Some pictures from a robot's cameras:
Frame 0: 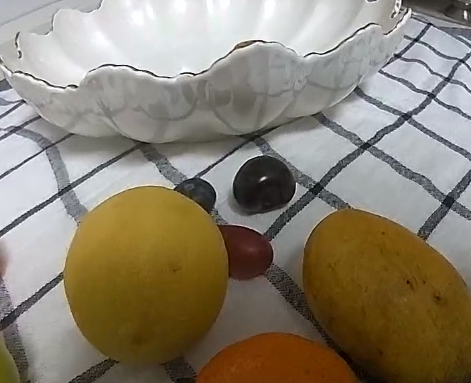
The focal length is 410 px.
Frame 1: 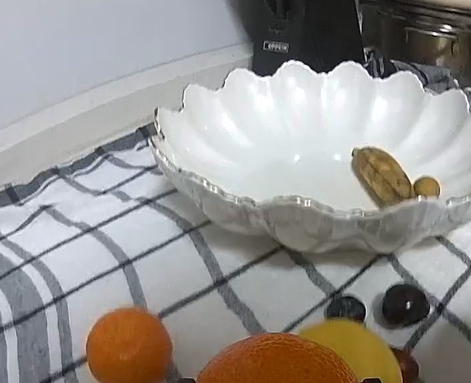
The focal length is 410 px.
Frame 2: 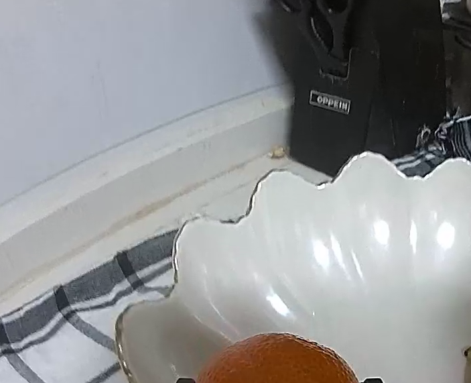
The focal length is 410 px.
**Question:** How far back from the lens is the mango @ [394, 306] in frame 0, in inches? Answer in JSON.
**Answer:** {"estimate_in": 4.3}

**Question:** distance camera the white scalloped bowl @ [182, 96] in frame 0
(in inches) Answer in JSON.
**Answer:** {"estimate_in": 7.3}

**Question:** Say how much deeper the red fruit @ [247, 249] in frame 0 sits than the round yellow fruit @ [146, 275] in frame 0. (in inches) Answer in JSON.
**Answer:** {"estimate_in": 1.9}

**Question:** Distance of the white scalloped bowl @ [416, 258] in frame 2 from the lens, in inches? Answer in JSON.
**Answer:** {"estimate_in": 9.3}

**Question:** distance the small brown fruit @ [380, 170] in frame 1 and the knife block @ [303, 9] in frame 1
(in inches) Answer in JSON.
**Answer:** {"estimate_in": 11.1}

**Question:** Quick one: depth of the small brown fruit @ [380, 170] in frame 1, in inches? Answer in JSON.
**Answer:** {"estimate_in": 11.8}

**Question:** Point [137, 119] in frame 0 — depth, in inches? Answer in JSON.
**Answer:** {"estimate_in": 7.8}

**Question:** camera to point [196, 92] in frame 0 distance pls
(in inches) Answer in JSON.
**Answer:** {"estimate_in": 7.2}

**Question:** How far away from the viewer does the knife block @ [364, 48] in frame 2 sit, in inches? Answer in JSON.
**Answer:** {"estimate_in": 11.8}

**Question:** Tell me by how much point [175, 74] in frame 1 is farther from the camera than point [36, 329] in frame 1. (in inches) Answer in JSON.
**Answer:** {"estimate_in": 11.5}

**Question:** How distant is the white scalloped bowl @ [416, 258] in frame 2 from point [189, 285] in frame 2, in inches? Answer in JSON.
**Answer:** {"estimate_in": 5.5}

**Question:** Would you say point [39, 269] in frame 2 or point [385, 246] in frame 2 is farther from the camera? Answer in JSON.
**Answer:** {"estimate": "point [39, 269] in frame 2"}

